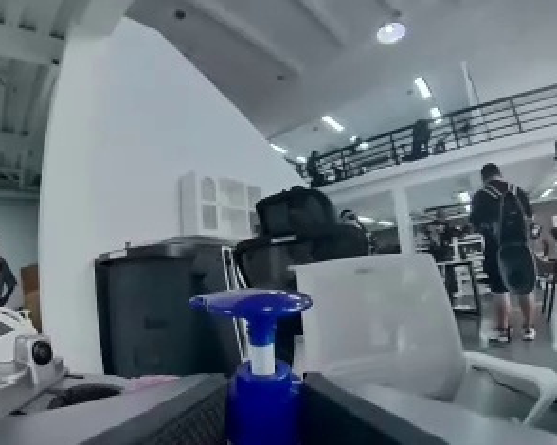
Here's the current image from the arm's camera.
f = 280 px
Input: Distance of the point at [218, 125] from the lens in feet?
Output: approx. 10.6 ft
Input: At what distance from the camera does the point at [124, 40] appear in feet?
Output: approx. 7.8 ft
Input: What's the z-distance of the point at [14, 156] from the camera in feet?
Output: approx. 8.5 ft
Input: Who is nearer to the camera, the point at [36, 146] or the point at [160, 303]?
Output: the point at [160, 303]
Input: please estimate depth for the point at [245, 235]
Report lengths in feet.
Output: approx. 9.8 ft
